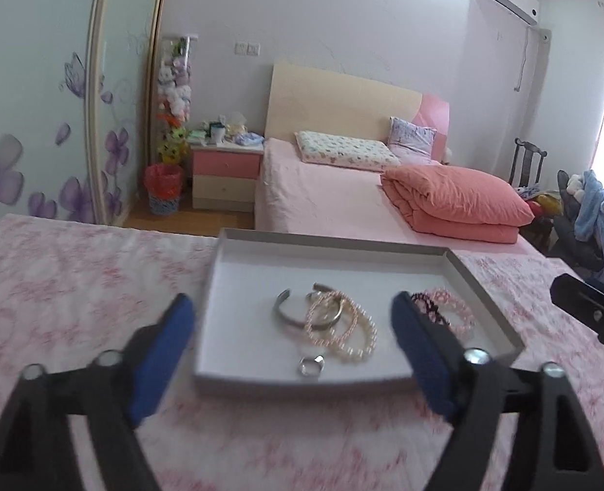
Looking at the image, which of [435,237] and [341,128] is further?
[341,128]

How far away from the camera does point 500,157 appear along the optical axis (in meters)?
2.512

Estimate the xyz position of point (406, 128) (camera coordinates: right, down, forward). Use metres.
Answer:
(0.792, -0.861, 2.029)

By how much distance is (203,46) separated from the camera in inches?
65.76

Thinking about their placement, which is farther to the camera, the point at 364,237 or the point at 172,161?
the point at 172,161

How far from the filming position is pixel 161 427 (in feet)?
0.561

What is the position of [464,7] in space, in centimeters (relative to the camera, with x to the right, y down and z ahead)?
(144.2, -200.1, 166.1)

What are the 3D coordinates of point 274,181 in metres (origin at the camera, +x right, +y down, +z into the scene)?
(-0.134, -0.318, 1.462)

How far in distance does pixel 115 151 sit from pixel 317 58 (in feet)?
4.950

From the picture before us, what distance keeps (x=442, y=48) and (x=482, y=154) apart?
1.113 meters

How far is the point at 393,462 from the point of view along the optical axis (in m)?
0.176

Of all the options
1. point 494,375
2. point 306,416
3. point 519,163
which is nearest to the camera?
point 494,375

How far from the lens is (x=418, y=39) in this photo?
1.824 metres

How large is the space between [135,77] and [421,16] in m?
2.175

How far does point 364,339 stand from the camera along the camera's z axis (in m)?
0.283

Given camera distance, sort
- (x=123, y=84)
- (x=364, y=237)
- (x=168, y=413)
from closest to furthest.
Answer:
(x=168, y=413) → (x=364, y=237) → (x=123, y=84)

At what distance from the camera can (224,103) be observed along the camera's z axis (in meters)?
1.925

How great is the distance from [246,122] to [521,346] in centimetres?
214.5

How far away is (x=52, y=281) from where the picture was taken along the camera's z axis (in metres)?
0.251

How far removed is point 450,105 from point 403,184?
1397mm

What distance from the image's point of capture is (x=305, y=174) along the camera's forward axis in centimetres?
157.2

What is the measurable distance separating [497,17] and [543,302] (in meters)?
2.922

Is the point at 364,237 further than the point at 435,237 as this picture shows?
No
